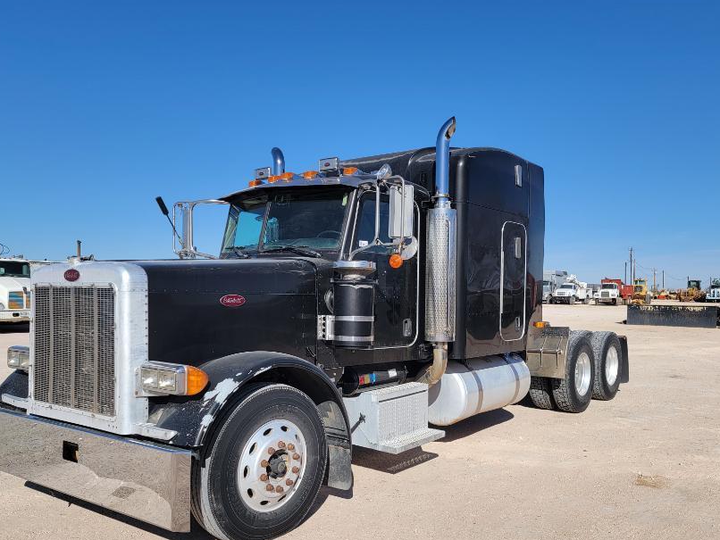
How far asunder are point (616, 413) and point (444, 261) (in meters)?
4.45

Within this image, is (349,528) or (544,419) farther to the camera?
(544,419)

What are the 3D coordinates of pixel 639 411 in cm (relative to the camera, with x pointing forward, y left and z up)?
(867, -395, -201)

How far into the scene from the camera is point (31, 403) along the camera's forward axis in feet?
14.9

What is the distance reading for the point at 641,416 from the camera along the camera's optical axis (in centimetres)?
834

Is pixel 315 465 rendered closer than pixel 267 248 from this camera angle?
Yes

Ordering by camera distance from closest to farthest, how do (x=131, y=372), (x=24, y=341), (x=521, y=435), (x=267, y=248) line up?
(x=131, y=372) → (x=267, y=248) → (x=521, y=435) → (x=24, y=341)

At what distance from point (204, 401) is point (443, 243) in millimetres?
2827

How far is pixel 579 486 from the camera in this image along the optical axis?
531 cm

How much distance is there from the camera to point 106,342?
4.04 m

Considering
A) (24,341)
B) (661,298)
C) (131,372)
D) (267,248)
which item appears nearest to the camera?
(131,372)

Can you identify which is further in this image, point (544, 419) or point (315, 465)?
point (544, 419)

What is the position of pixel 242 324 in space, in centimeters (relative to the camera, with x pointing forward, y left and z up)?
(455, 84, -39)

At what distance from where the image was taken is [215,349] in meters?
4.37

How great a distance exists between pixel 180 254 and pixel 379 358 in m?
2.26

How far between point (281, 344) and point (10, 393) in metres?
2.07

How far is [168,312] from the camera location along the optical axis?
4164 millimetres

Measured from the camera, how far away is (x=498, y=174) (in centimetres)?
700

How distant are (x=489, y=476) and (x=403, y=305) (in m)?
1.74

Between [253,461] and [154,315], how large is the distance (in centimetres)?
114

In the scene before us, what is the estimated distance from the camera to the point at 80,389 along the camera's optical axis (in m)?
4.21

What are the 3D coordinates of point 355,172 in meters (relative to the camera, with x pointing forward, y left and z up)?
(5.60, 0.04, 0.86)

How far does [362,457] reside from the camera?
6.25m
